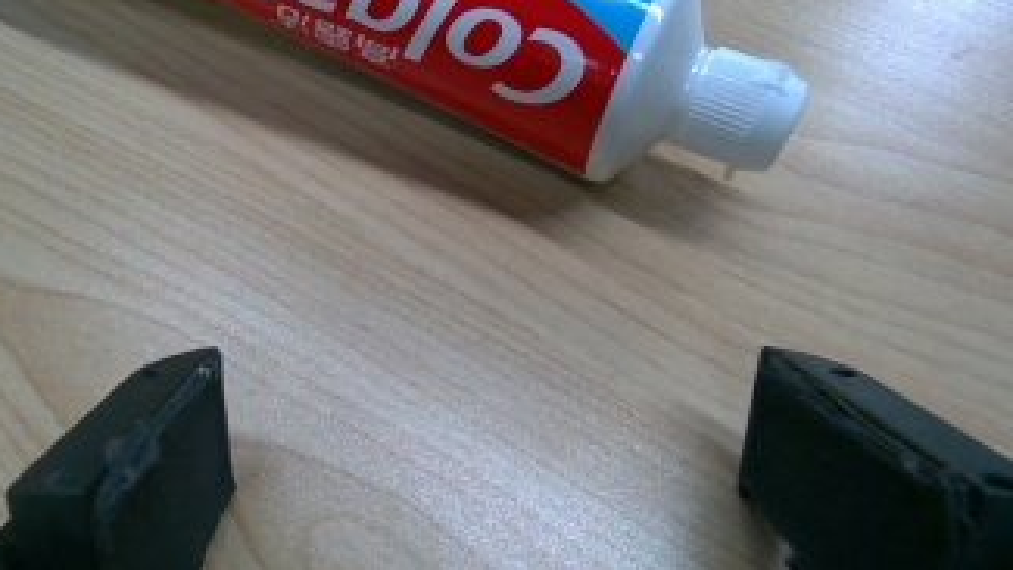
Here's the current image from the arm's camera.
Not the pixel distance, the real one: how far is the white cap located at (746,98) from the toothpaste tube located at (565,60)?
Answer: About 3.0 cm
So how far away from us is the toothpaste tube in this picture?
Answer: About 10.6 cm
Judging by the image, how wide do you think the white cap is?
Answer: About 1.7 cm
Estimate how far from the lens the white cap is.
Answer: About 10.9 cm
